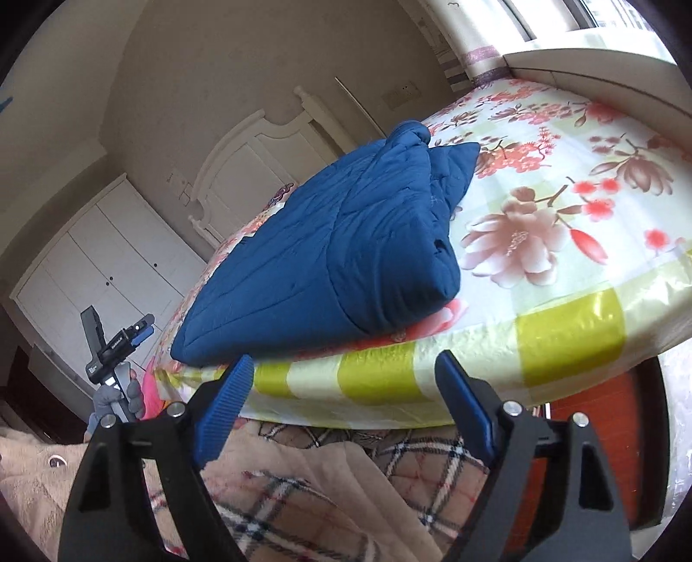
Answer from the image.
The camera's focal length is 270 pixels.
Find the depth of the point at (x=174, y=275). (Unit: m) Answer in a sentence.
The point at (x=174, y=275) sits 2.098 meters from the camera.
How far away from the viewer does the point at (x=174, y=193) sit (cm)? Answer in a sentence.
The z-distance from the camera to the point at (x=174, y=193) is 185.7 centimeters.
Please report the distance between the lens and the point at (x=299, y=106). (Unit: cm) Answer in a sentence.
From where the picture was taken, the point at (x=299, y=106) is about 116.1 centimeters away.
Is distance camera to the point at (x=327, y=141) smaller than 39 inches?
no
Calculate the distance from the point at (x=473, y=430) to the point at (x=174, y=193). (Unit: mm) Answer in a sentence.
Going straight from the point at (x=473, y=430) to the point at (x=174, y=193) covers 2476 millimeters.
